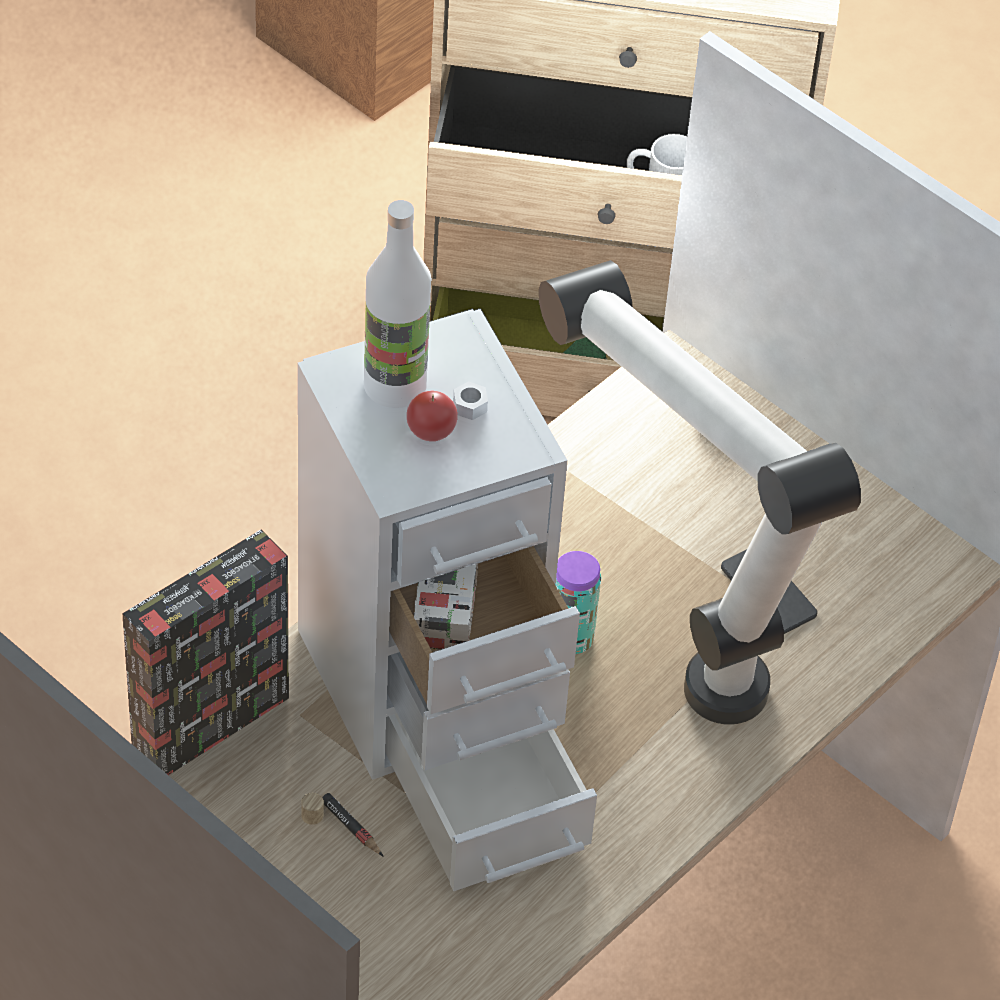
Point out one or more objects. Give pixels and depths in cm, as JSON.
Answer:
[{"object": "nut", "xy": [470, 393], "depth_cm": 393.1}, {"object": "box", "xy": [208, 653], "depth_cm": 409.2}]

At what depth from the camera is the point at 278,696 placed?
428.4 cm

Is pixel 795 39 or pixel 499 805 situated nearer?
pixel 499 805

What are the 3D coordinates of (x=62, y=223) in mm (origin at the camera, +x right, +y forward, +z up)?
(-768, 5747, 485)

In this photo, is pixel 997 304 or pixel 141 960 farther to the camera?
pixel 997 304

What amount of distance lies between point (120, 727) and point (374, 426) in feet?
4.35

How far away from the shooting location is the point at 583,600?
4.28 metres

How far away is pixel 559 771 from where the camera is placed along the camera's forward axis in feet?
13.67

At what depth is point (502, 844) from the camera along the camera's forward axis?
4.07 metres

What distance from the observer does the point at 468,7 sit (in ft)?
16.28

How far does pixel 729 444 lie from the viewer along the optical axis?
3.94 m

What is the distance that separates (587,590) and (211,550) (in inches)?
46.68

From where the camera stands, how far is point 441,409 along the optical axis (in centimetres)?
385.5

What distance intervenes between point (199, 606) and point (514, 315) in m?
1.72

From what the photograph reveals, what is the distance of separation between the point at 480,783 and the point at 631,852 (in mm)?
213

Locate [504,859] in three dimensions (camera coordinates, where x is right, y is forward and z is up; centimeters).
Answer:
(0.6, 410.1, -45.1)

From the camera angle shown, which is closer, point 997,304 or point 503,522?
point 503,522

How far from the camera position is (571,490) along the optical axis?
455.3 cm
